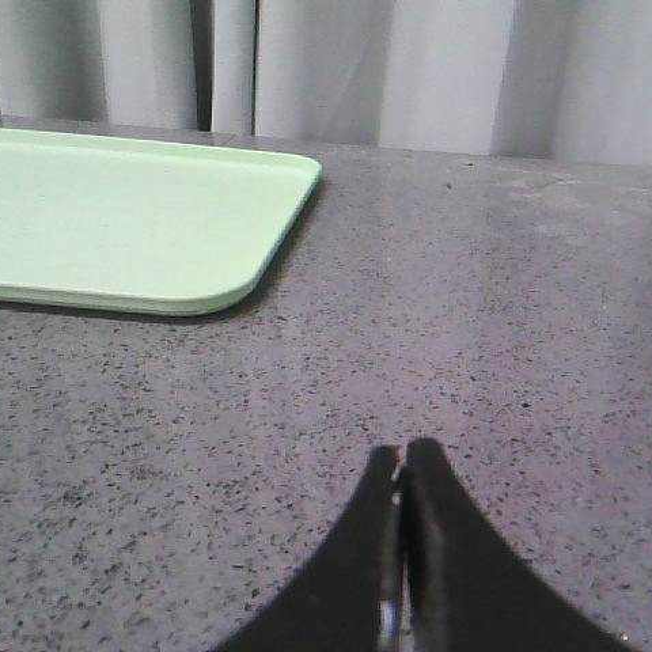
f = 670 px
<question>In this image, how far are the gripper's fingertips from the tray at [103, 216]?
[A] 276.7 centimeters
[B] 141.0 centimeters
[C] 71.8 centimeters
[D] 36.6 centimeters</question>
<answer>D</answer>
